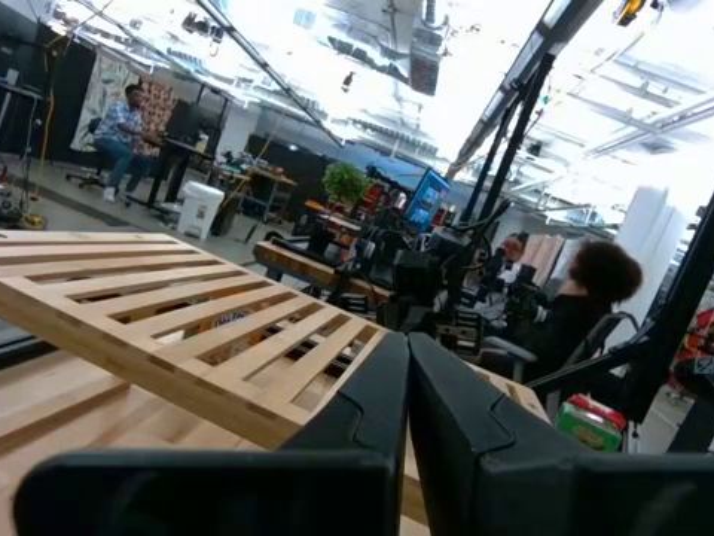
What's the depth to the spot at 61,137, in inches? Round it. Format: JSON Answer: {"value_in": 192}
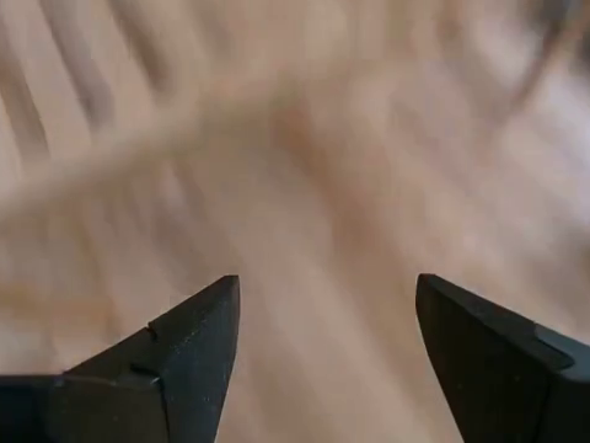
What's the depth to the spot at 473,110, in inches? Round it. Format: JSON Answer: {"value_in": 14}
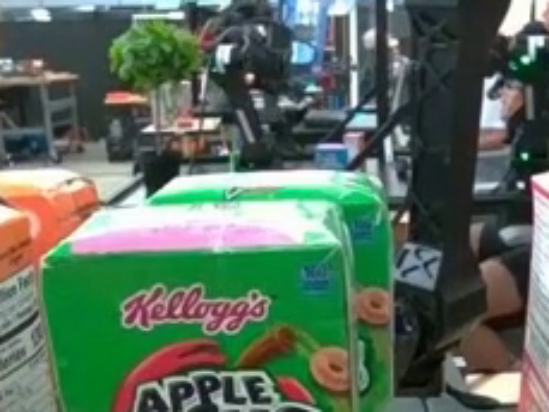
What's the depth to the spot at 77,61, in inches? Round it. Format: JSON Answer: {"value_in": 209}
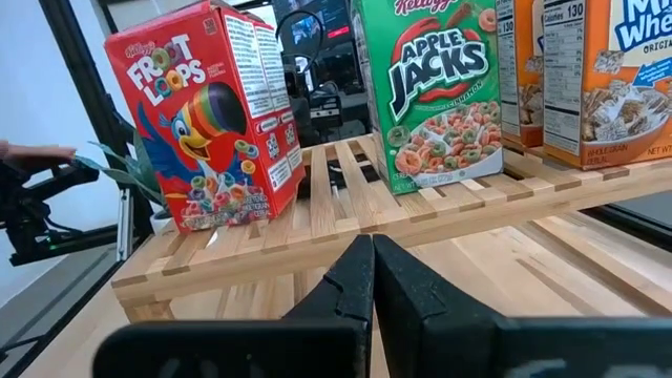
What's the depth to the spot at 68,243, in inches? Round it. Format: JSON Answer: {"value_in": 30}
